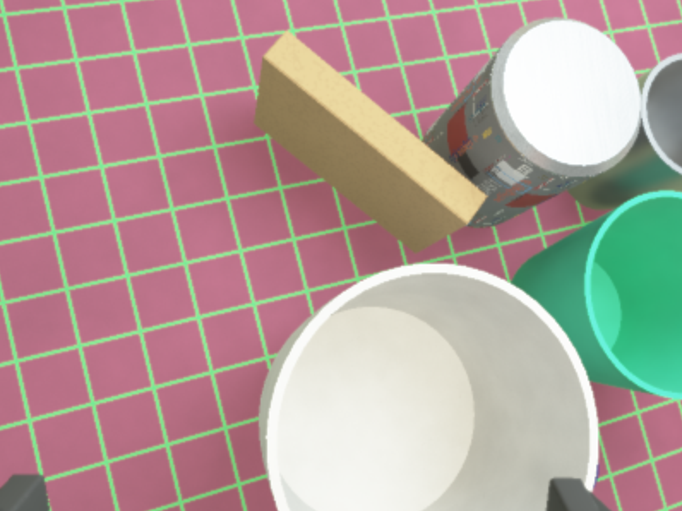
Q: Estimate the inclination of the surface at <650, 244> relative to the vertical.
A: 6 degrees.
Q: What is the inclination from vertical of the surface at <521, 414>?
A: 2 degrees.
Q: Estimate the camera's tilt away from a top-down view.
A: 15 degrees.
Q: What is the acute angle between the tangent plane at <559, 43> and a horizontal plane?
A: 0 degrees.
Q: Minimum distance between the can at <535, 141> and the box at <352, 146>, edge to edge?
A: 1 centimeter.
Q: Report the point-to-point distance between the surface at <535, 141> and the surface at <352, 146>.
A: 8 centimeters.
